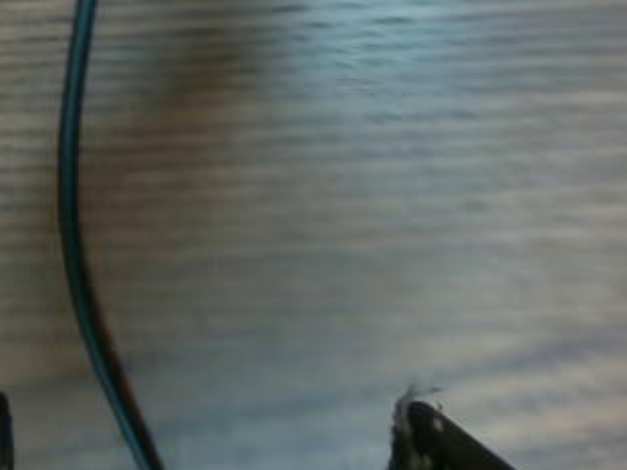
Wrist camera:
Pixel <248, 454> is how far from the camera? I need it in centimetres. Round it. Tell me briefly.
Pixel <248, 454> is at a depth of 17 centimetres.
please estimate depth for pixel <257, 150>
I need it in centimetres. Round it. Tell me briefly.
The camera sees pixel <257, 150> at a depth of 15 centimetres.
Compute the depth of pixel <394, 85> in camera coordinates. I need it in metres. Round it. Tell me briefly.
The distance from the camera to pixel <394, 85> is 0.15 metres.
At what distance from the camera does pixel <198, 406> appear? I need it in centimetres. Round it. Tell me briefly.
From the viewpoint of this photo, pixel <198, 406> is 16 centimetres away.
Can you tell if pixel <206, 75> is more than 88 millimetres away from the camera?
yes
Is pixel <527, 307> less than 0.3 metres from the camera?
yes
